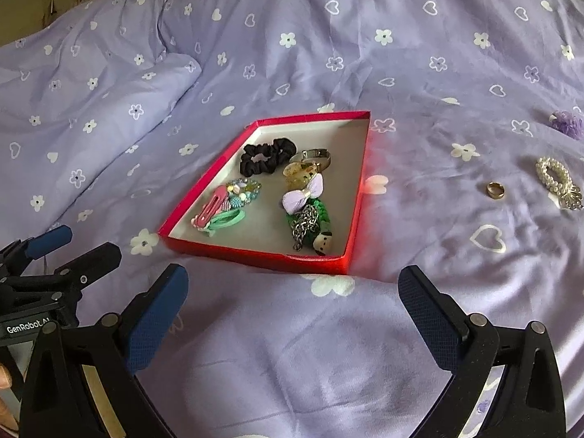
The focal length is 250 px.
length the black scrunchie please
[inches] 3.3 inches
